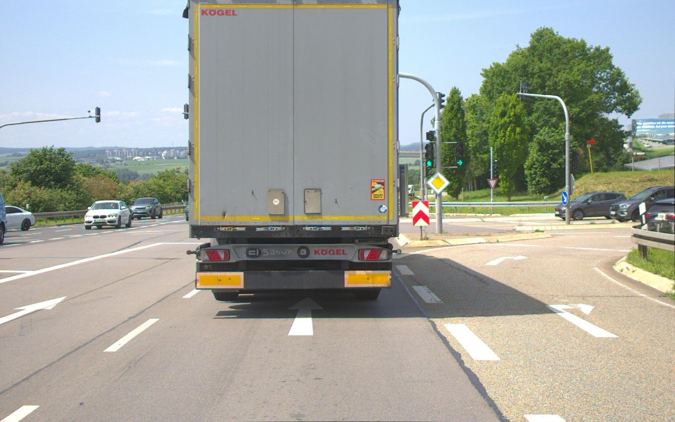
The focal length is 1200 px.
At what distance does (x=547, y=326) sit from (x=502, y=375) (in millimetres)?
3931

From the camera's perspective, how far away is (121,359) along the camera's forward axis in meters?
11.3

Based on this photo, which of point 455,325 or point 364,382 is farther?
point 455,325

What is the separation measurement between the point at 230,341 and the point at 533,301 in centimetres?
618

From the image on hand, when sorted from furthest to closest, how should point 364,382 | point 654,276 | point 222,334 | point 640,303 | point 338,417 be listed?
1. point 654,276
2. point 640,303
3. point 222,334
4. point 364,382
5. point 338,417

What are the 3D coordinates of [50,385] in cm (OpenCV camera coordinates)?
(-228, 143, 967)

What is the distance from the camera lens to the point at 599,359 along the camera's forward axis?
37.5ft

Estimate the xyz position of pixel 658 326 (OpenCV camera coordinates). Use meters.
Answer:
(3.87, 1.42, 14.43)

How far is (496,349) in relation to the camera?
39.4 ft

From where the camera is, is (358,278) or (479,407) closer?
(479,407)

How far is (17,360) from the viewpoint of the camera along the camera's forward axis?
11.1 m

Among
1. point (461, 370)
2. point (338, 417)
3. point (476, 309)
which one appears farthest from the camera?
point (476, 309)

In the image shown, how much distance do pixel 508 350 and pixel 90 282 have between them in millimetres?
10468

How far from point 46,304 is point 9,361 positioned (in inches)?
214

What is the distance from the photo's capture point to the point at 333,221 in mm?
14174

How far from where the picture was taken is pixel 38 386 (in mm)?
9645

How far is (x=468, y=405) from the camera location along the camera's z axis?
877 cm

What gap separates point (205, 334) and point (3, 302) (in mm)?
4833

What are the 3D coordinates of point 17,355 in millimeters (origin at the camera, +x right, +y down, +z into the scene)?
(-3006, 1397, 11382)

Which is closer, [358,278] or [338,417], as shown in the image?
[338,417]

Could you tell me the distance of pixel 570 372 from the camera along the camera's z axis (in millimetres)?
10588

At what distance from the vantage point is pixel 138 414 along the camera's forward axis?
27.9 ft

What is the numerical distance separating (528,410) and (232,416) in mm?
2124
